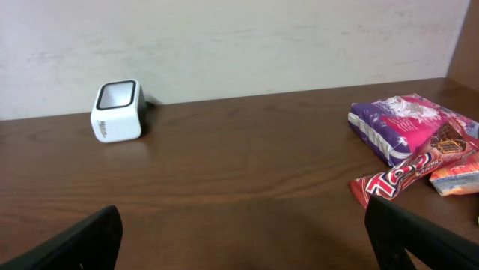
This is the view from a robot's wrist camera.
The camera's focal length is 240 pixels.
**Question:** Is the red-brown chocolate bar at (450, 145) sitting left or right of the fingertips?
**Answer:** Right

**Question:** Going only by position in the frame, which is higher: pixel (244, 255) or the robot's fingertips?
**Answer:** The robot's fingertips

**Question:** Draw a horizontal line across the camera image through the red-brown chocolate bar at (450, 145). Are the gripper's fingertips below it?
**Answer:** Yes

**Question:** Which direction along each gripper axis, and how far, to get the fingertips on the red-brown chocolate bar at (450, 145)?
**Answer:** Right by 10.3 inches, then down by 2.6 inches, then forward by 7.7 inches

